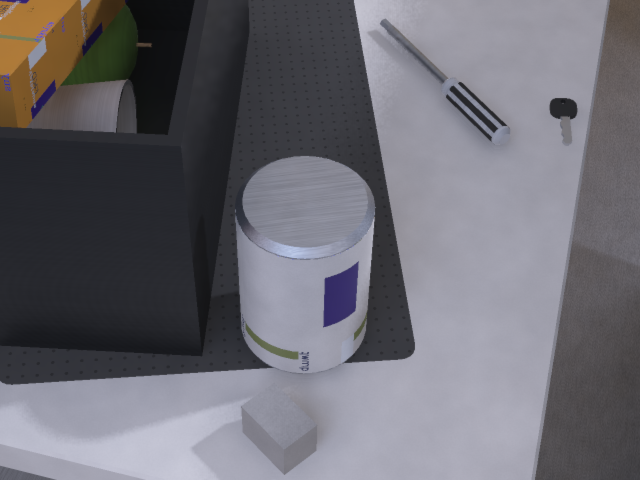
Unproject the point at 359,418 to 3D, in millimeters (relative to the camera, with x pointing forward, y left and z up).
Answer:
(654, -22, -100)

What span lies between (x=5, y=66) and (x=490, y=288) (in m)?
0.314

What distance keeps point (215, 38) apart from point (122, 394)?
0.687 ft

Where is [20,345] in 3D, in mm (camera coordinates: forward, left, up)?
(681, 175, -62)

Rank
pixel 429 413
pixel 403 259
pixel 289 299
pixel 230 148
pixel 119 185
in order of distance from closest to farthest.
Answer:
pixel 119 185, pixel 289 299, pixel 429 413, pixel 403 259, pixel 230 148

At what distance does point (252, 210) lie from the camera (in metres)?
0.607

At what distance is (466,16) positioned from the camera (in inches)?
35.21

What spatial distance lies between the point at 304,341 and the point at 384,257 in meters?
0.110

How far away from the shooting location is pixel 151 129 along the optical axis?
2.627 feet

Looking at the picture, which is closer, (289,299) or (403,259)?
(289,299)

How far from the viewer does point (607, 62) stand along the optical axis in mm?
2260

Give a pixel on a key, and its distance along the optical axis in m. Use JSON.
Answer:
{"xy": [564, 113], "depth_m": 0.819}

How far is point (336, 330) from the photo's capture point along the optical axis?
2.113ft

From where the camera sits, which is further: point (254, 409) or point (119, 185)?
point (254, 409)

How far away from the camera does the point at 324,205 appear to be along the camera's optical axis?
0.610 m

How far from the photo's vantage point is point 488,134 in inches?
31.30

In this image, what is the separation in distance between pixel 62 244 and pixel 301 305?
5.10 inches

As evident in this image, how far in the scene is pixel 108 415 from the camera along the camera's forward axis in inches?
25.68

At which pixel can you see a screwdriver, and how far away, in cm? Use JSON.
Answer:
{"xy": [457, 93], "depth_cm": 81.4}
